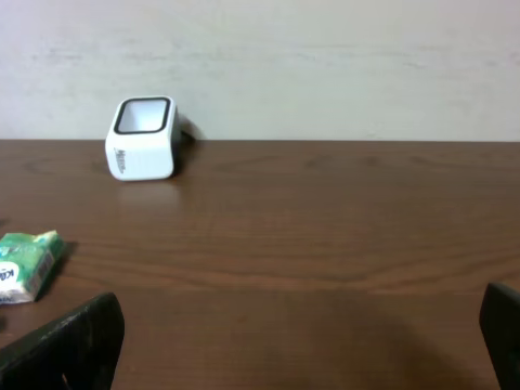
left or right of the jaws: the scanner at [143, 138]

left

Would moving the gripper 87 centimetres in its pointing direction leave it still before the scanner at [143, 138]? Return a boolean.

False

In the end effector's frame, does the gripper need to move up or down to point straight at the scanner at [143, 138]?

Down

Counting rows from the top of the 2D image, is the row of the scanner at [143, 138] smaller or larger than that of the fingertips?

Smaller

